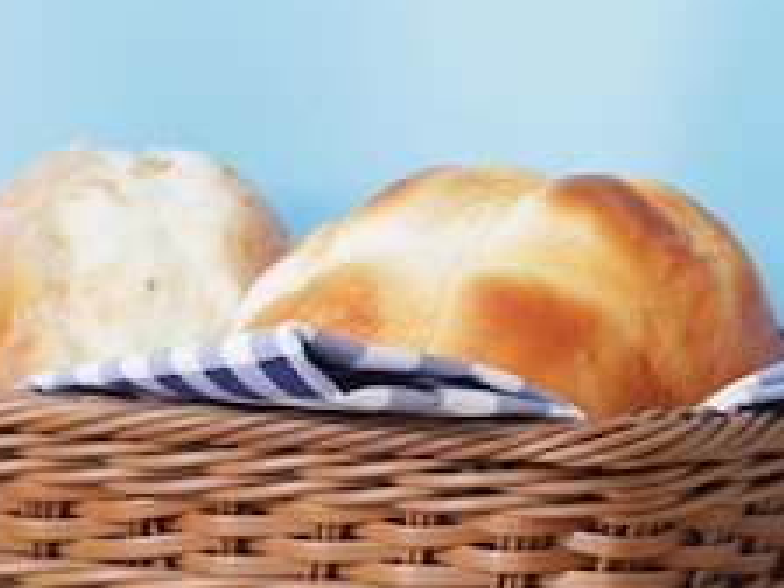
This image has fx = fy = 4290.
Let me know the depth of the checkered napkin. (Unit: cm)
104.2 centimeters
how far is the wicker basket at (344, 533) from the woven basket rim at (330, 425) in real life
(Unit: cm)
3.2 centimeters
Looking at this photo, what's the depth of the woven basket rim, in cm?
105.1 centimeters
